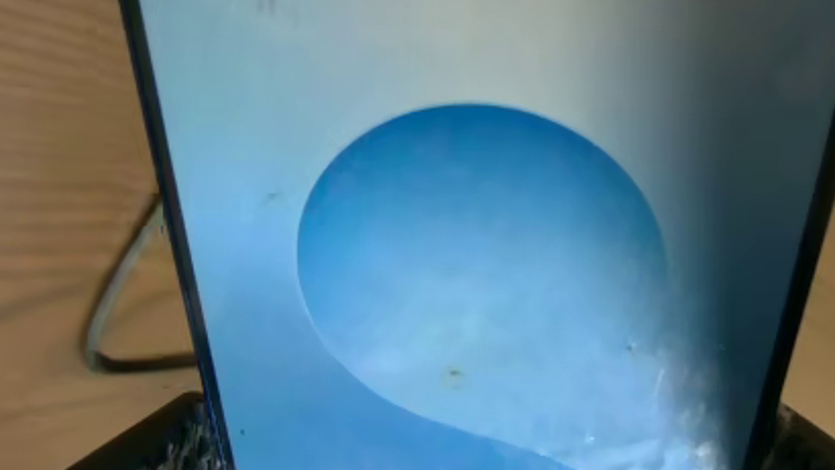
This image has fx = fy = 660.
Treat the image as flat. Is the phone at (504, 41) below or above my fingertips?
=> Above.
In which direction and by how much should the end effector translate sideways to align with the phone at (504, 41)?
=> Right 0.2 centimetres.
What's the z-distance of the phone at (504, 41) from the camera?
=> 6.6 centimetres.
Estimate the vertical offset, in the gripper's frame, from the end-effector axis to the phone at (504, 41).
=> Up 5.8 centimetres.
